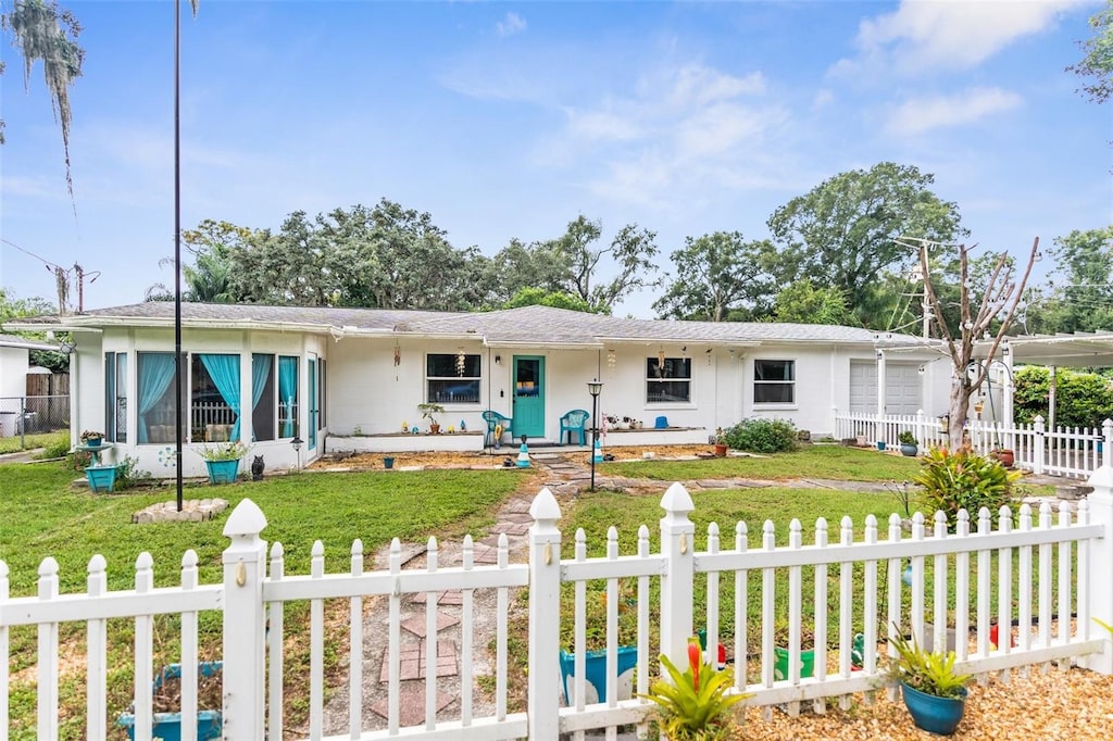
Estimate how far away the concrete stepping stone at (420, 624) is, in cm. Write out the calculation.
Edge pixels: (409, 632), (455, 616)
Actual size ≈ 32.4 cm
Size in pixels = √((455 - 409)² + (632 - 616)²) = 49 px
Focal length ≈ 520 px
Distance = focal length × actual size / size in pixels = 520 × 32.4 / 49 = 343.8 cm
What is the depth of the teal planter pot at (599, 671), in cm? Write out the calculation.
Edge pixels: (559, 660), (637, 660)
Actual size ≈ 36.4 cm
Size in pixels = 637 - 559 = 78 px
Distance = focal length × actual size / size in pixels = 520 × 36.4 / 78 = 242.7 cm
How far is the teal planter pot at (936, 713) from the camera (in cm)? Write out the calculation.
Edge pixels: (902, 695), (964, 710)
Actual size ≈ 28.4 cm
Size in pixels = √((964 - 902)² + (710 - 695)²) = 64 px
Distance = focal length × actual size / size in pixels = 520 × 28.4 / 64 = 230.8 cm
